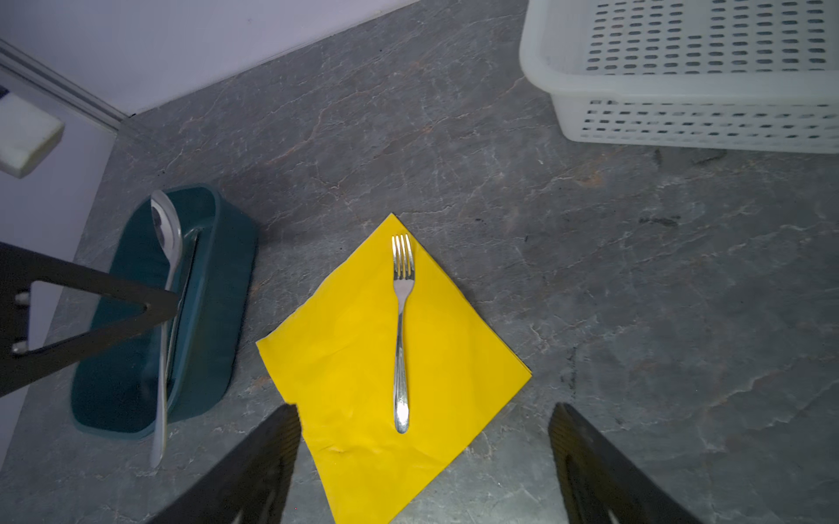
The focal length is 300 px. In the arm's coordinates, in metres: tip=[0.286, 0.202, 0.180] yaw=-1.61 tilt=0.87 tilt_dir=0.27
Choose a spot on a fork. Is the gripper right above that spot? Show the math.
Fork: at (400, 243)
Going straight down, the gripper lands at: (489, 386)
Gap right in the image ≈ -0.080 m
Gap up in the image ≈ 0.127 m
Image right, in the arm's axes = (cos(yaw), sin(yaw)) = (cos(-1.61), sin(-1.61)) = (-0.039, -0.999)
Image up, in the arm's axes = (-sin(yaw), cos(yaw)) = (0.999, -0.039)
Move = gap right · image right + gap up · image up = -0.080 · (-0.039, -0.999) + 0.127 · (0.999, -0.039) = (0.130, 0.075) m
Goal = tip + move = (0.286, 0.202) + (0.130, 0.075) = (0.416, 0.277) m
Distance to move = √(0.130² + 0.075²) = 0.150 m
Lined up (within 0.02 m)? 0.150 ≥ 0.02, so no
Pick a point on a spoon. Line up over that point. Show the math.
Spoon: at (164, 215)
Going straight down, the gripper lands at: (489, 386)
Gap right in the image ≈ -0.183 m
Gap up in the image ≈ 0.103 m
Image right, in the arm's axes = (cos(yaw), sin(yaw)) = (cos(-1.61), sin(-1.61)) = (-0.039, -0.999)
Image up, in the arm's axes = (-sin(yaw), cos(yaw)) = (0.999, -0.039)
Move = gap right · image right + gap up · image up = -0.183 · (-0.039, -0.999) + 0.103 · (0.999, -0.039) = (0.110, 0.179) m
Goal = tip + move = (0.286, 0.202) + (0.110, 0.179) = (0.396, 0.381) m
Distance to move = √(0.110² + 0.179²) = 0.210 m
Already lined up (within 0.02 m)? 0.210 ≥ 0.02, so no
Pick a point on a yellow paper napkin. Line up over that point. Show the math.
Yellow paper napkin: at (327, 353)
Going straight down, the gripper lands at: (489, 386)
Gap right in the image ≈ -0.157 m
Gap up in the image ≈ 0.026 m
Image right, in the arm's axes = (cos(yaw), sin(yaw)) = (cos(-1.61), sin(-1.61)) = (-0.039, -0.999)
Image up, in the arm's axes = (-sin(yaw), cos(yaw)) = (0.999, -0.039)
Move = gap right · image right + gap up · image up = -0.157 · (-0.039, -0.999) + 0.026 · (0.999, -0.039) = (0.032, 0.156) m
Goal = tip + move = (0.286, 0.202) + (0.032, 0.156) = (0.318, 0.358) m
Distance to move = √(0.032² + 0.156²) = 0.159 m
Already lined up (within 0.02 m)? 0.159 ≥ 0.02, so no
